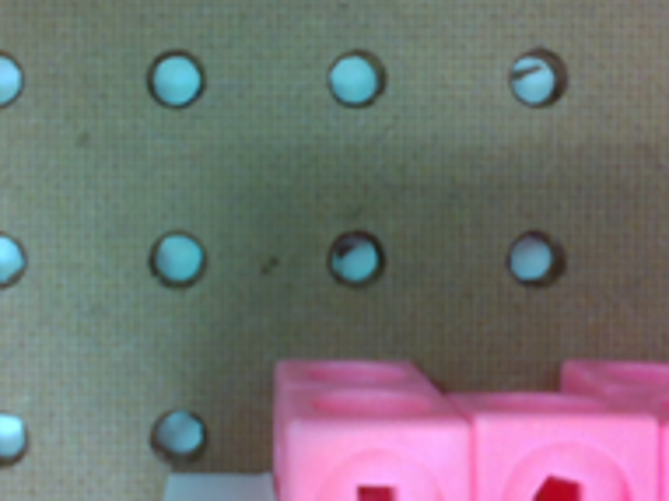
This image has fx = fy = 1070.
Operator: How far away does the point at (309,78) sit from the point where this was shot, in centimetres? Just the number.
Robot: 15.0
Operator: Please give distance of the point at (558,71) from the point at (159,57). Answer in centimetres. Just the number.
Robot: 5.6
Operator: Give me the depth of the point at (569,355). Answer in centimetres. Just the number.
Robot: 15.6
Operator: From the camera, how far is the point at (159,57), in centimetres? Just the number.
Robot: 14.8
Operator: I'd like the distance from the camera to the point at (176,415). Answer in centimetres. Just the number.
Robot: 15.3
